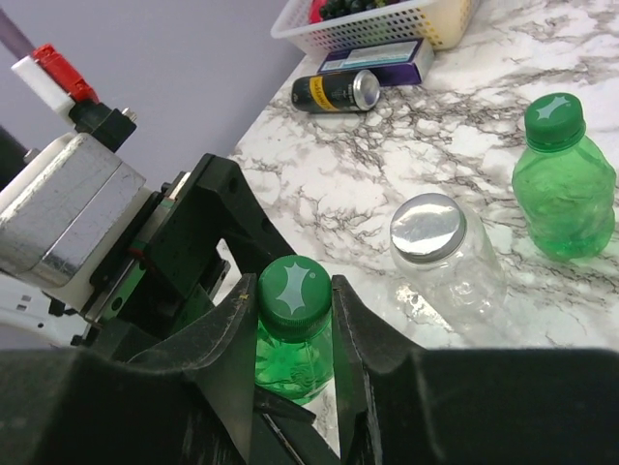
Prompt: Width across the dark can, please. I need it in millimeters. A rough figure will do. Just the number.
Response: 55

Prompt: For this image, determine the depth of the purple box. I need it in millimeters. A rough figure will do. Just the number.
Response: 521

